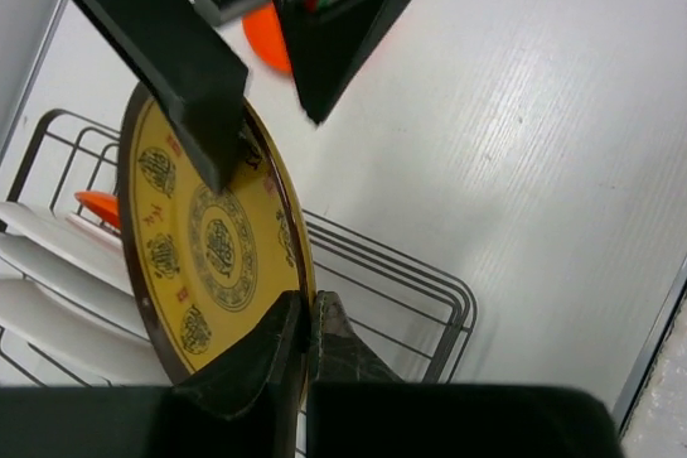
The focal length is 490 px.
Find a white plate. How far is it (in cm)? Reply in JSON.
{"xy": [14, 302], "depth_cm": 31.3}
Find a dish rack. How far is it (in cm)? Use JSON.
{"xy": [412, 311], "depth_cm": 41.5}
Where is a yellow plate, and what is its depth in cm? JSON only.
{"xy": [211, 258], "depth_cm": 21.0}
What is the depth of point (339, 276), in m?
0.438
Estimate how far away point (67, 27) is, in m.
0.585
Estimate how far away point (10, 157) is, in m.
0.593
